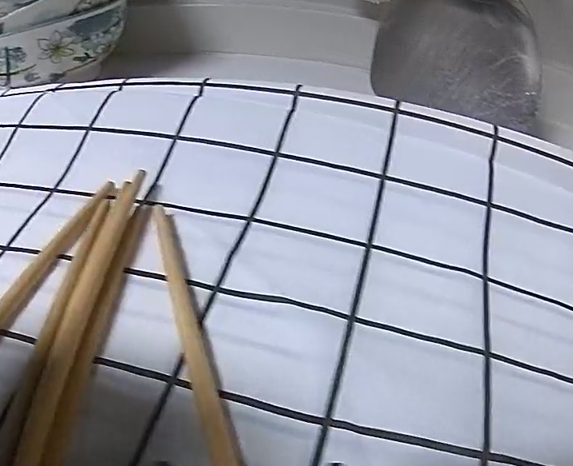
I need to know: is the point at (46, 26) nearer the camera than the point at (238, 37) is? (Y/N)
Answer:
Y
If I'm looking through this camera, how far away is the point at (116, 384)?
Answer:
Roughly 135 millimetres.
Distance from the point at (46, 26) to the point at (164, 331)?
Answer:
approx 211 millimetres
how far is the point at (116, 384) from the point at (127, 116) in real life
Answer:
I'd say 146 millimetres.
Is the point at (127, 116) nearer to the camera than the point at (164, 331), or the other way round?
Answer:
Pretty sure it's the point at (164, 331).
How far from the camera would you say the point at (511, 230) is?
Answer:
Somewhere near 195 millimetres.
